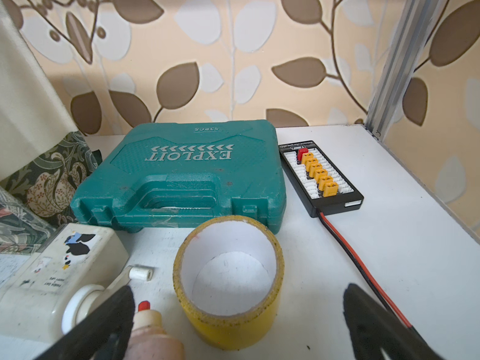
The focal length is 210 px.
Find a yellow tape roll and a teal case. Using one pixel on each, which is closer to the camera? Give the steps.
Yellow tape roll: at (234, 332), depth: about 13.9 cm
Teal case: at (181, 174), depth: about 24.8 cm
Comparison: 13.9 < 24.8
Answer: yellow tape roll
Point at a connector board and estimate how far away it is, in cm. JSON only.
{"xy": [327, 192], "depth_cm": 26.6}
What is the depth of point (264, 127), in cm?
32.7
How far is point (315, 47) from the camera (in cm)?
40.1
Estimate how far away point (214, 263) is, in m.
0.22
